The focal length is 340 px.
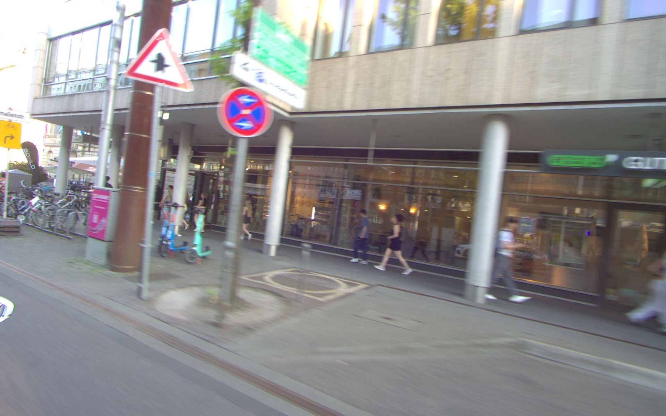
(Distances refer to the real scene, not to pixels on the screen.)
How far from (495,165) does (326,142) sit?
626cm

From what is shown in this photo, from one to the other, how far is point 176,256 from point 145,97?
3768 millimetres

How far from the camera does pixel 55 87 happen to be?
14.8 m

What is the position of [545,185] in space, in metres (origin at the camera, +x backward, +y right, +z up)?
(-10.63, 6.56, 0.94)

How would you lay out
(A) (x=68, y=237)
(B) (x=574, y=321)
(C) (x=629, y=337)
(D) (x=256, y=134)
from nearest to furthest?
1. (D) (x=256, y=134)
2. (C) (x=629, y=337)
3. (B) (x=574, y=321)
4. (A) (x=68, y=237)

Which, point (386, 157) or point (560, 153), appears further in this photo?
point (386, 157)

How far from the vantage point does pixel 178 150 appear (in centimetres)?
1417

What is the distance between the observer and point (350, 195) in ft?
44.4

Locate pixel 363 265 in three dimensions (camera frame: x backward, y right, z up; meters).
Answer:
(-10.53, 0.89, -1.43)

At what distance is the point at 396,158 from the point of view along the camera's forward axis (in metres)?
11.5

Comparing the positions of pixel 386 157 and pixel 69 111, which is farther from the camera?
pixel 69 111

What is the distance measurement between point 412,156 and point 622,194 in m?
6.05

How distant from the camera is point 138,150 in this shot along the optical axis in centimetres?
617

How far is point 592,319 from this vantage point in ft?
23.1

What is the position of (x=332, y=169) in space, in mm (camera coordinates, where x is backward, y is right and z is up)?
(-15647, -87, 2119)

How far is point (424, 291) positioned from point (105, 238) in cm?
655

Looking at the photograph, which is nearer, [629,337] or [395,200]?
[629,337]

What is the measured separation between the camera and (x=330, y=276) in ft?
26.7

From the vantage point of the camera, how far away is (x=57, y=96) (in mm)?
14121

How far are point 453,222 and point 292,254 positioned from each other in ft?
26.5

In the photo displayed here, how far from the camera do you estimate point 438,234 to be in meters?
15.5

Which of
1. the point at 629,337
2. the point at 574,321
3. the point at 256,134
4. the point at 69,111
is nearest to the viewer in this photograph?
the point at 256,134

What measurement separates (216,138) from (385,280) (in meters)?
9.50
